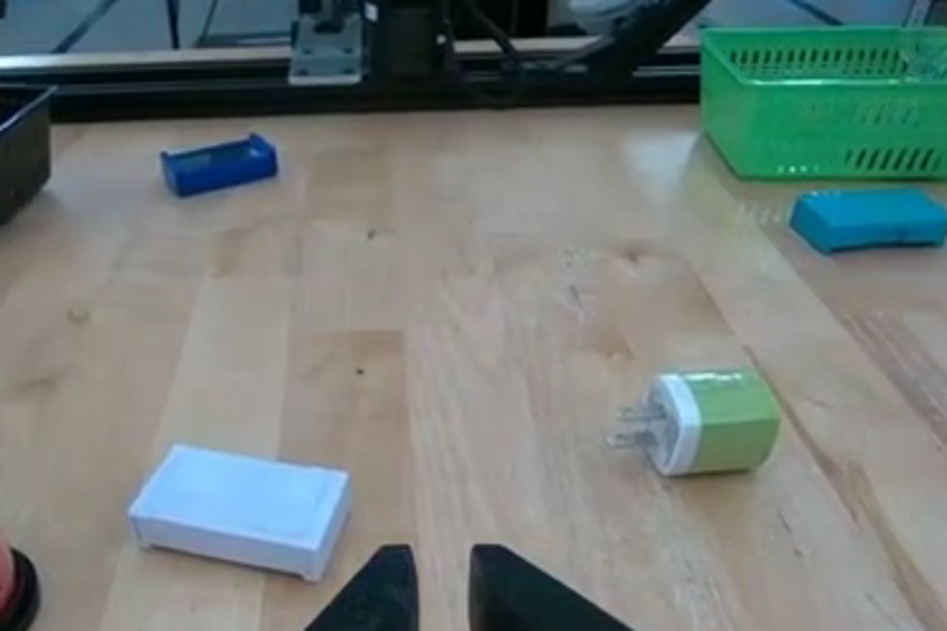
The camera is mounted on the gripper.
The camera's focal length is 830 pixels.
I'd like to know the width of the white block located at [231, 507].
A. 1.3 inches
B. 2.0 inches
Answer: A.
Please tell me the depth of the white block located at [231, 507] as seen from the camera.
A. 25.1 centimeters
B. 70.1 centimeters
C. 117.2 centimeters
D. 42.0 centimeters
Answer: A.
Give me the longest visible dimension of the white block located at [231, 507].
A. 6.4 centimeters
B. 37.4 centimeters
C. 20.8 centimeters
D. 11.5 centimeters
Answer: A.
